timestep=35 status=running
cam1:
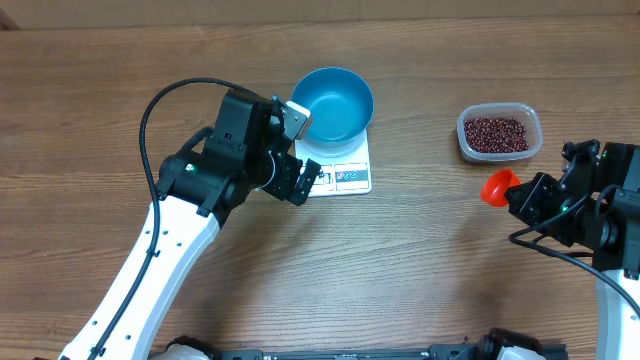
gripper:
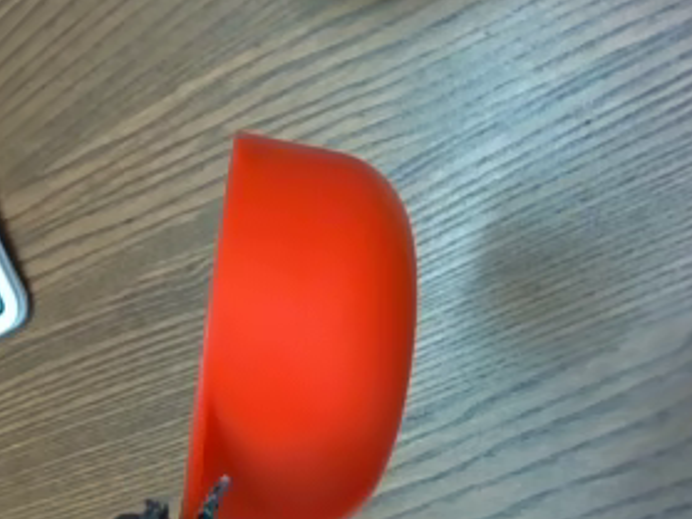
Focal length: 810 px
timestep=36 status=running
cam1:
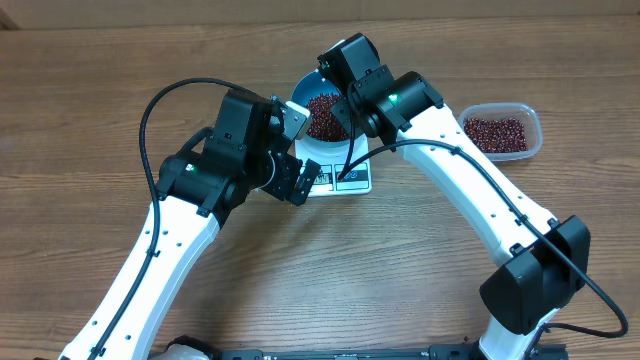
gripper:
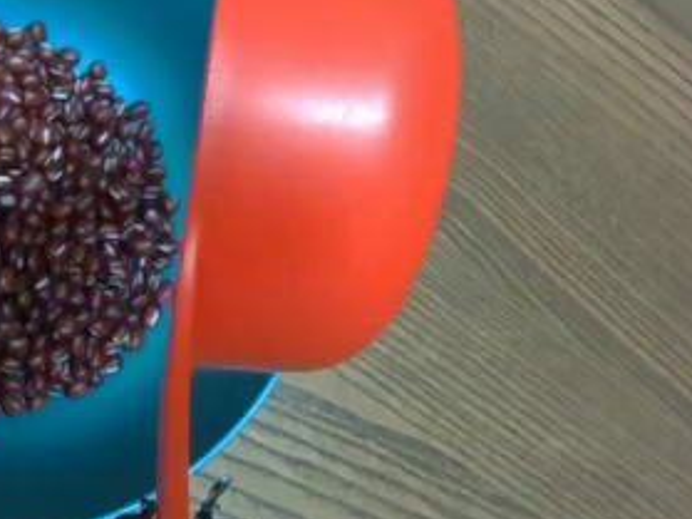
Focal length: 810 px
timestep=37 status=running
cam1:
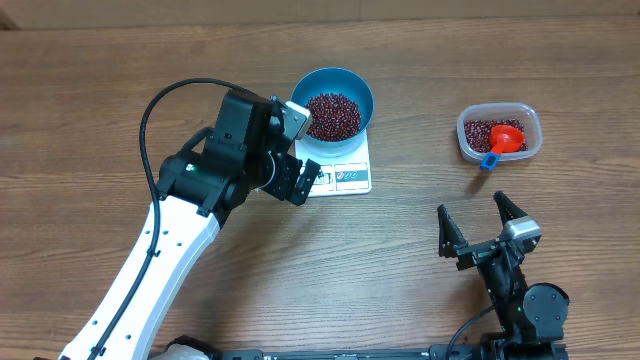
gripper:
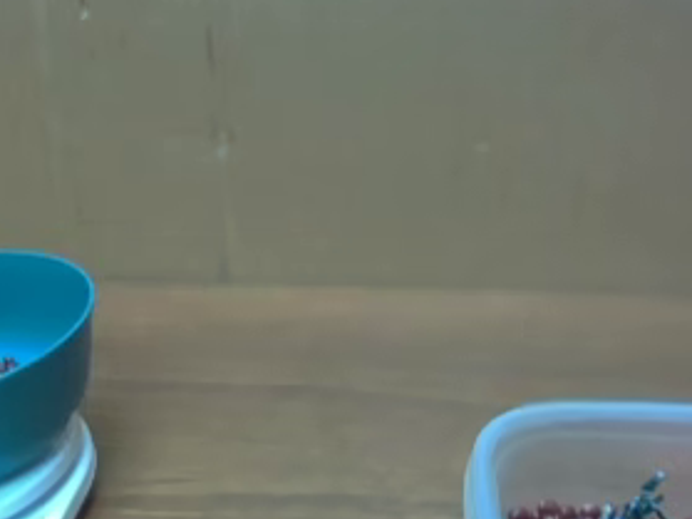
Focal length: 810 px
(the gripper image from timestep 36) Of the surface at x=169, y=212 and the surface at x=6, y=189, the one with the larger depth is the surface at x=169, y=212.
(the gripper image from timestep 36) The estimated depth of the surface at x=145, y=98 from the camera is twenty-five centimetres.
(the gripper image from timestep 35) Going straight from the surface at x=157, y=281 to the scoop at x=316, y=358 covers twenty-six centimetres.
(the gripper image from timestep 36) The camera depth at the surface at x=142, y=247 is twenty-four centimetres.
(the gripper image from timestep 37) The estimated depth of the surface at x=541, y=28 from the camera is fifty-six centimetres.
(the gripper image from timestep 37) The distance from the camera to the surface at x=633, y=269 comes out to sixty-one centimetres.
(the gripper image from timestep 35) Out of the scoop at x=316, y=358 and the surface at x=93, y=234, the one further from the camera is the surface at x=93, y=234.
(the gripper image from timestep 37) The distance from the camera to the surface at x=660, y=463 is thirty-five centimetres.
